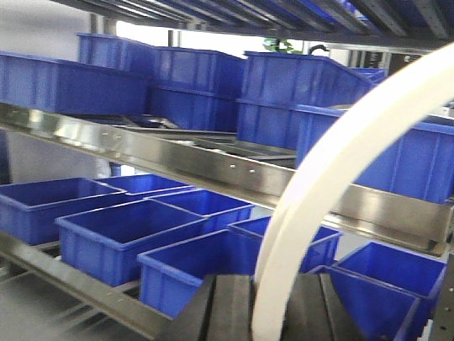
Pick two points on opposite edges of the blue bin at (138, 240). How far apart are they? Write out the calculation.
Physical size ≈ 57.0 cm
Edge pixels: (62, 257), (201, 227)
Apparent size = sqrt((201 - 62)^2 + (257 - 227)^2) = 142 px
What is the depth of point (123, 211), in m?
1.873
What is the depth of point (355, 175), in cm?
8.5
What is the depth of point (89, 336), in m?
1.831
